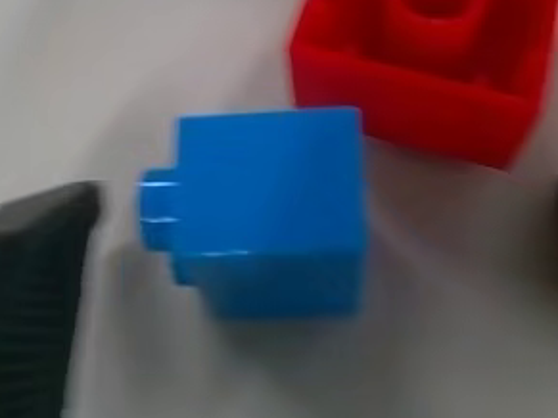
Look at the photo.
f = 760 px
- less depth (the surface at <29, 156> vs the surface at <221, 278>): The surface at <221, 278>
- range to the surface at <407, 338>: 10.2 cm
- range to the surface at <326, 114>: 8.9 cm
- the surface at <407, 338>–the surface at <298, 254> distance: 2.6 cm
